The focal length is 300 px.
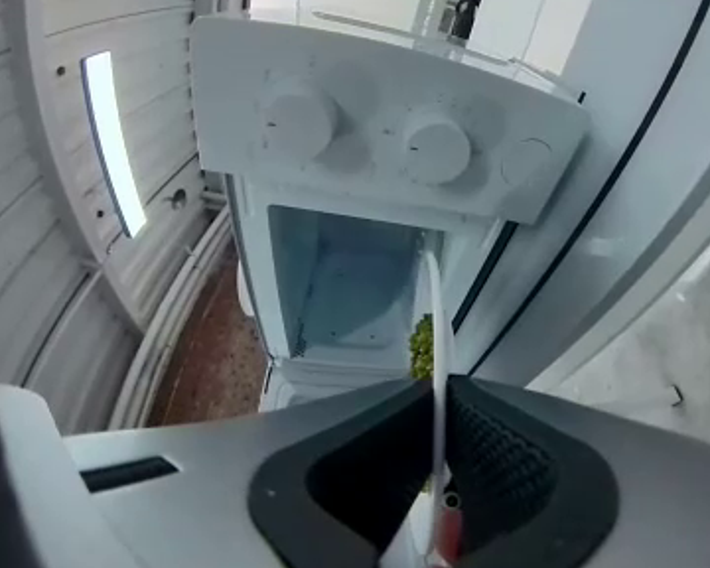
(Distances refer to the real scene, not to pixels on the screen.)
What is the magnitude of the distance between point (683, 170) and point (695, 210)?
0.023 metres

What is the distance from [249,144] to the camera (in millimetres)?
177

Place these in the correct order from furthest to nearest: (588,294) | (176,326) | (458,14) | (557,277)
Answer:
(176,326)
(458,14)
(557,277)
(588,294)

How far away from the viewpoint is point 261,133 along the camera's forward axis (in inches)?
6.67

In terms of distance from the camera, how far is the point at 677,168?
0.085 metres

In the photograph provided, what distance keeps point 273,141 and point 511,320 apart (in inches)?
9.65

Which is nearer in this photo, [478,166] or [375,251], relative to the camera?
[478,166]

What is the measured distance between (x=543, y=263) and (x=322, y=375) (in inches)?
13.89

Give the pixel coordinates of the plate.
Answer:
[434, 294]

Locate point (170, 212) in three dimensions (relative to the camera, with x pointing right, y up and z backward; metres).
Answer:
(-1.928, 0.667, -2.994)

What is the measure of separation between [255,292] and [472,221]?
0.810 feet

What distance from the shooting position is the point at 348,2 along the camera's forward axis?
7.226 feet

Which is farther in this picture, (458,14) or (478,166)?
(458,14)

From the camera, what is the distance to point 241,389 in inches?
104.24

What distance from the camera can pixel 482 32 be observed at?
38.2 centimetres

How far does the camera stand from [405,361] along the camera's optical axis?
1.548ft

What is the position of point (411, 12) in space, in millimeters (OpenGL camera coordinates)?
(365, 2598, -2169)

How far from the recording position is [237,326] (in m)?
3.025
